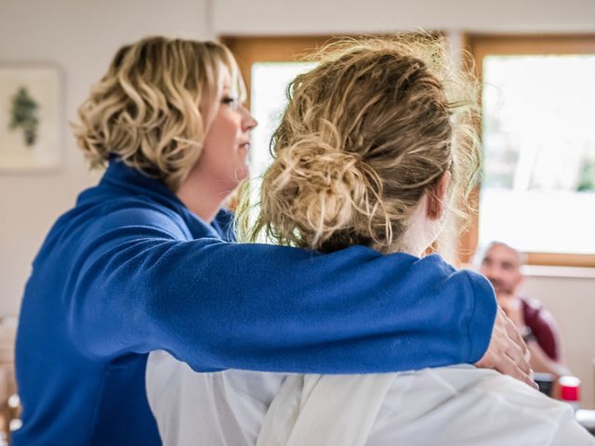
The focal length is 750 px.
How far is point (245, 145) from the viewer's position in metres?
1.48

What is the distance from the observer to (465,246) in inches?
167

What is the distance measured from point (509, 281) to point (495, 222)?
1.01 m

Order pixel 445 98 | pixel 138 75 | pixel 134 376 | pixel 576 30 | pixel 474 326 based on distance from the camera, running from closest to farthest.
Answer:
pixel 474 326, pixel 445 98, pixel 134 376, pixel 138 75, pixel 576 30

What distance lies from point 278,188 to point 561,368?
2.87 m

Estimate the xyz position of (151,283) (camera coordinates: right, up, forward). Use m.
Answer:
(-0.15, -0.06, 0.75)

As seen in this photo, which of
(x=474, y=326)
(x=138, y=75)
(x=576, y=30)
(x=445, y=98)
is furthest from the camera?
(x=576, y=30)

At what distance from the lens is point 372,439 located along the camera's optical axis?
0.77 meters

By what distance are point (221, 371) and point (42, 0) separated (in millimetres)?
4164

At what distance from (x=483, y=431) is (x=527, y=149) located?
150 inches

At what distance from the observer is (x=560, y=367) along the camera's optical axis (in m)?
3.31

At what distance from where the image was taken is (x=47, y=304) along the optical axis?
110 centimetres

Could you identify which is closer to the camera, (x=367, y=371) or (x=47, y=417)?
(x=367, y=371)

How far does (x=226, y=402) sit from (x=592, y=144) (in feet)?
12.6

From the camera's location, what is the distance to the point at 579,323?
409 cm

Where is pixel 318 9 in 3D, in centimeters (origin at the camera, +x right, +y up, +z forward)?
(11, 117, 407)

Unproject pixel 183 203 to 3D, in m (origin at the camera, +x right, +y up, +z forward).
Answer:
(-0.21, 0.04, 1.39)

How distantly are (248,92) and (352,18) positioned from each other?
733mm

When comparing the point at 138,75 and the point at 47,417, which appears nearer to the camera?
the point at 47,417

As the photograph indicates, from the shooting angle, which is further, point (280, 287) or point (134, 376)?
point (134, 376)

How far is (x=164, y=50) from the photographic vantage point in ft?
4.58

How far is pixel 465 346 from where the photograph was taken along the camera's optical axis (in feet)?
2.35

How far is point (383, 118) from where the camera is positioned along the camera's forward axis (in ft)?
2.56
